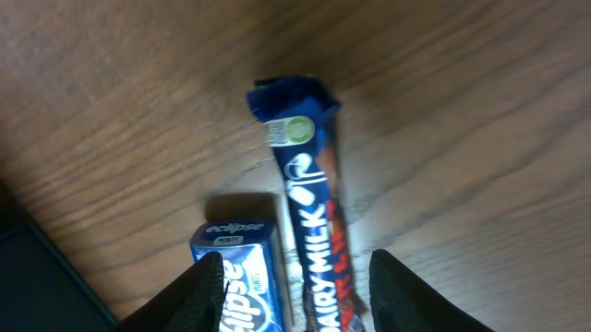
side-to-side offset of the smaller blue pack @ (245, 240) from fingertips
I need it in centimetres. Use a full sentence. The TCP must translate sideways to align with the smaller blue pack @ (245, 240), by 2.2 centimetres left.
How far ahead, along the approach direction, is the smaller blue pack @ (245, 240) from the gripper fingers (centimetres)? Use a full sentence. In the gripper's forward direction, the gap from the tips to the smaller blue pack @ (245, 240) measures 3.8 centimetres.
